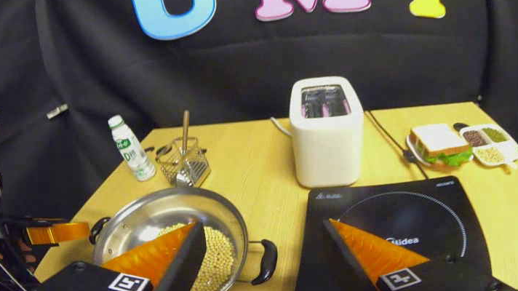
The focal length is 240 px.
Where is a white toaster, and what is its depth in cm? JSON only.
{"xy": [327, 132], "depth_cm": 37.6}
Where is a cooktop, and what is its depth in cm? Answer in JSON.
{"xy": [398, 227], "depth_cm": 26.2}
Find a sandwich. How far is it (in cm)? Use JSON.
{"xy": [439, 143], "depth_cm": 39.5}
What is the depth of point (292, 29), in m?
0.695
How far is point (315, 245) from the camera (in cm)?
28.4
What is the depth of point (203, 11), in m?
0.680
